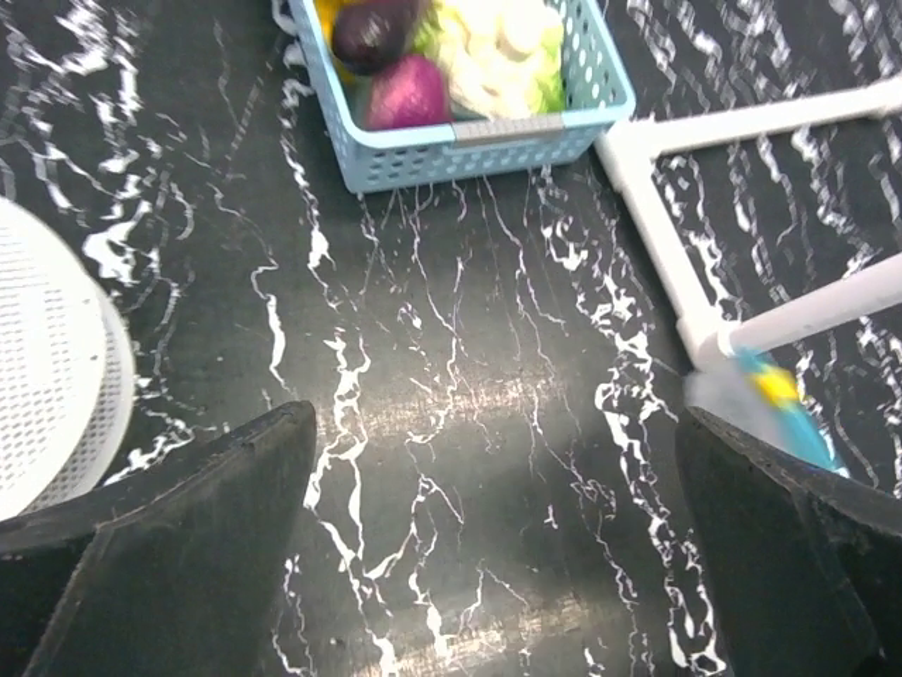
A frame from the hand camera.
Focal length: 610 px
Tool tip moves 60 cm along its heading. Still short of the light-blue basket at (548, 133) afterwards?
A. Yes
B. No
B. No
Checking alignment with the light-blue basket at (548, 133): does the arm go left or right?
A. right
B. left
A. right
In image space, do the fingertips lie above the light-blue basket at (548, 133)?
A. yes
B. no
B. no
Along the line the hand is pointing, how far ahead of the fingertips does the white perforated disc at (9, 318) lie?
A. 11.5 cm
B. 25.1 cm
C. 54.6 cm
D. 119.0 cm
A. 11.5 cm
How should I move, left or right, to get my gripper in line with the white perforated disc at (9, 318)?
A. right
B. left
B. left
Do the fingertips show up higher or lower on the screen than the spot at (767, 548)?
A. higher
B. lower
A. higher
